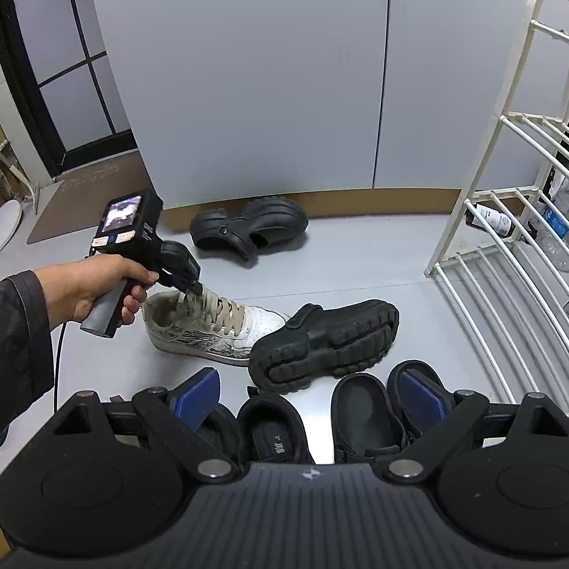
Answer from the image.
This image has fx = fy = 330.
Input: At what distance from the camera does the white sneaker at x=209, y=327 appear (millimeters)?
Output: 529 millimeters
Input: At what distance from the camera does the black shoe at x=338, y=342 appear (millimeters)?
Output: 491 millimeters
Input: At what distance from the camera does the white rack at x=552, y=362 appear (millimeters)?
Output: 547 millimeters
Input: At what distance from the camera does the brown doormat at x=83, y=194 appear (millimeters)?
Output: 917 millimeters
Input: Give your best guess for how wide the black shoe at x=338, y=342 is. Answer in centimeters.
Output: 12.6 centimeters
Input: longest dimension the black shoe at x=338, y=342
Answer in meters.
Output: 0.252 meters
